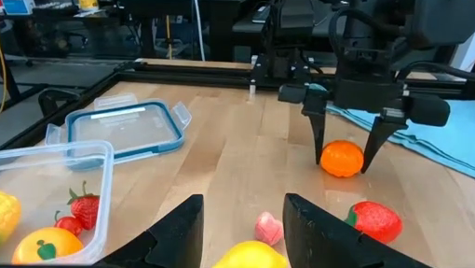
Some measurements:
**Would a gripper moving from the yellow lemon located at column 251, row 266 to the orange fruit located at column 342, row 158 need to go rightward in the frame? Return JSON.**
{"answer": "yes"}

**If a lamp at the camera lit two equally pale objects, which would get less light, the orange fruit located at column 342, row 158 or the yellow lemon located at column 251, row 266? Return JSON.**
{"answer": "the orange fruit"}

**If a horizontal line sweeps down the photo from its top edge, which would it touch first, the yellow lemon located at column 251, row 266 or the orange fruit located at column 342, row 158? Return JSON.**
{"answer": "the orange fruit"}

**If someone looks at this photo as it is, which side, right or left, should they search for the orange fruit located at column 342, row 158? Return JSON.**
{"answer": "right"}

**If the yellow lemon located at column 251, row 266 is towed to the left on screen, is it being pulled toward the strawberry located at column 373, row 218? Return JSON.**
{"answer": "no"}

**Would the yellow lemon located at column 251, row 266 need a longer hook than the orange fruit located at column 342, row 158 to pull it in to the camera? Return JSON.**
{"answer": "no"}

